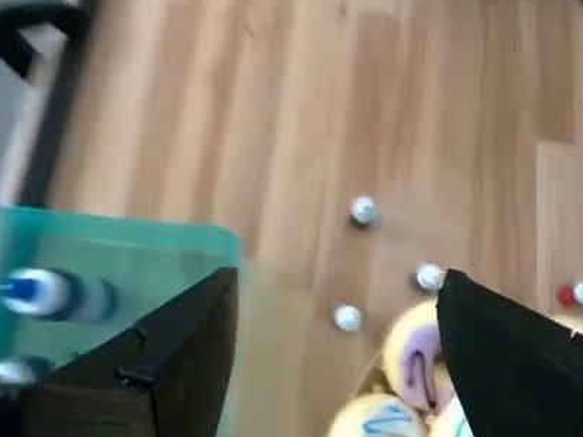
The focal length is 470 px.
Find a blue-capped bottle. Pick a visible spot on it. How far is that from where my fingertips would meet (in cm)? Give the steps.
Where the fingertips would meet: pixel (346, 295), depth ≈ 11.0 cm
Blue-capped bottle: pixel (53, 295), depth ≈ 28.6 cm
Forward = object depth - fingertip depth = 28.6 - 11.0 = 17.6 cm
Right of the fingertips ≈ -16.3 cm
Down from the fingertips ≈ 3.1 cm
Distance = √(forward² + right² + down²) = √(17.6² + (-16.3)² + 3.1²) = 24.2 cm
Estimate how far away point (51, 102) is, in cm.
41.2
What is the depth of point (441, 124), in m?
0.413
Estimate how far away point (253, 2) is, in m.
0.449
